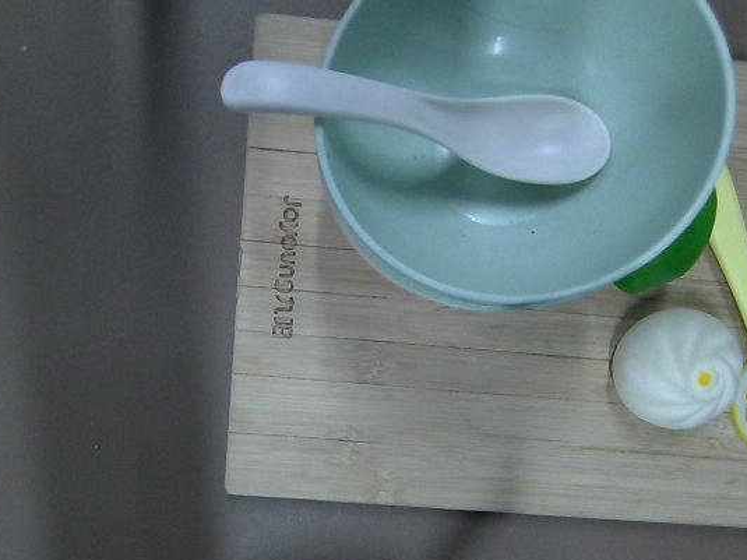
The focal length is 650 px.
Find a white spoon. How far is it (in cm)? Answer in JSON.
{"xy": [521, 138], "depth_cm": 25.3}
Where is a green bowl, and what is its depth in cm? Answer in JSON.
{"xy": [468, 238], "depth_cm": 26.2}
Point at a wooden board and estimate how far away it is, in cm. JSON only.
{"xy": [397, 398], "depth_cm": 33.1}
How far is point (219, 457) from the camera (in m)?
0.344
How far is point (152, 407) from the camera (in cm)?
33.9
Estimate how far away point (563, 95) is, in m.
0.258
